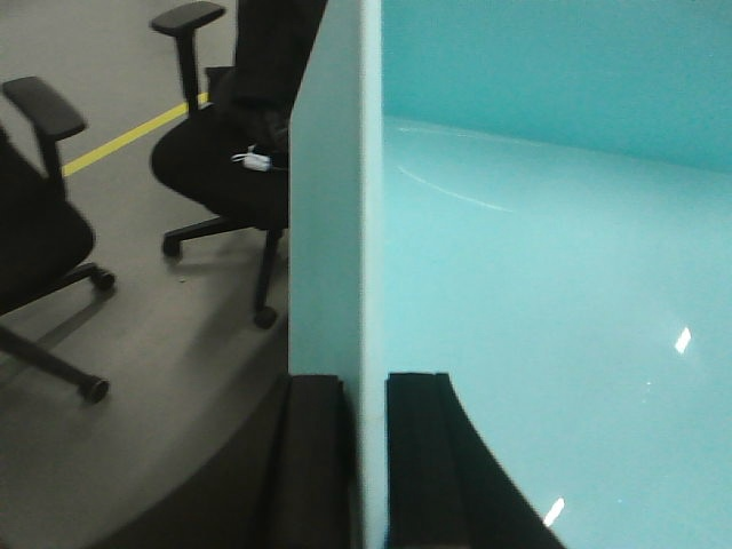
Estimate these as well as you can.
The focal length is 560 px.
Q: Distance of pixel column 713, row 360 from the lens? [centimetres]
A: approx. 25.1 cm
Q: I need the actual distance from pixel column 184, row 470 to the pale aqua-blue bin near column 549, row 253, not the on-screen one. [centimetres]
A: approx. 123.6 cm
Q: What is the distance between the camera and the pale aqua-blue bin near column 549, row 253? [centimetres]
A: approx. 24.7 cm
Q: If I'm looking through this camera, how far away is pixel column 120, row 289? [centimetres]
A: approx. 162.0 cm
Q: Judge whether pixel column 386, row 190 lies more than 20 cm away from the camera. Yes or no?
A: yes
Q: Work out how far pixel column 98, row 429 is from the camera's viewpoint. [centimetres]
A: approx. 132.2 cm
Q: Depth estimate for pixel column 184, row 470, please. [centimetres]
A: approx. 128.0 cm
